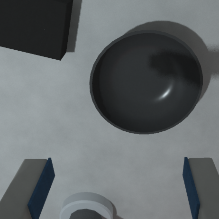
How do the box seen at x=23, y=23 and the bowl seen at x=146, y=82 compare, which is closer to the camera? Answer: box
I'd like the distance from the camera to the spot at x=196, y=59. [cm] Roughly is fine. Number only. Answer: 26
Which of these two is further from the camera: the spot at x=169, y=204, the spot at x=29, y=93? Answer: spot at x=169, y=204
